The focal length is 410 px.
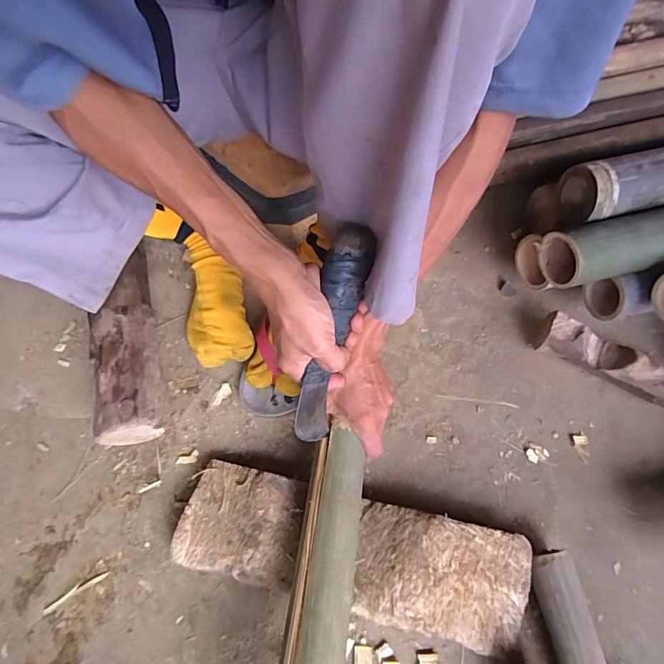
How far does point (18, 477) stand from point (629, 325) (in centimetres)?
77.1

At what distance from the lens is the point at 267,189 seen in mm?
493

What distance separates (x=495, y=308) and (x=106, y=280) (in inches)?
18.98

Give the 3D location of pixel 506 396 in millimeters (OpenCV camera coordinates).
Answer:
(215, 79, 505)

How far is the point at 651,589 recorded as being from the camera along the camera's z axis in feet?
1.381

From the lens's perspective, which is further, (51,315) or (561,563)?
(51,315)

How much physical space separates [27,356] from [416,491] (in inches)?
19.52

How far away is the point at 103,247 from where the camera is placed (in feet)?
1.430

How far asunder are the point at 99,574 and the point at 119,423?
0.528 ft

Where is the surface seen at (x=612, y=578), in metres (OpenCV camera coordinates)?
(0.295, 0.259, 0.429)

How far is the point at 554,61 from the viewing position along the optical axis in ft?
0.829

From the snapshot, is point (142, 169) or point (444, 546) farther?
point (444, 546)

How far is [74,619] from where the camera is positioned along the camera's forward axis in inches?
16.15

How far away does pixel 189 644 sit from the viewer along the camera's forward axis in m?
0.403

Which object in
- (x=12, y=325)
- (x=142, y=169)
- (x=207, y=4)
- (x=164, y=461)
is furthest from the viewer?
(x=12, y=325)

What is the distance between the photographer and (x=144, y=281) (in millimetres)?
506

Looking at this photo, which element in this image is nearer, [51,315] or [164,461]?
[164,461]

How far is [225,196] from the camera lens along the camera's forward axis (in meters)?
0.313

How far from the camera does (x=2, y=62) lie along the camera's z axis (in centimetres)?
23.5

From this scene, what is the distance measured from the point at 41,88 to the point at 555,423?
22.72 inches

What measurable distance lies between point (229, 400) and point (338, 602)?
24.4 cm

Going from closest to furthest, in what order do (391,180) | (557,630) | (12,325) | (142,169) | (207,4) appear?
(391,180), (142,169), (207,4), (557,630), (12,325)

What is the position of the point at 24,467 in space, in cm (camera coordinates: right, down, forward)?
(-34.5, 15.2, 45.9)
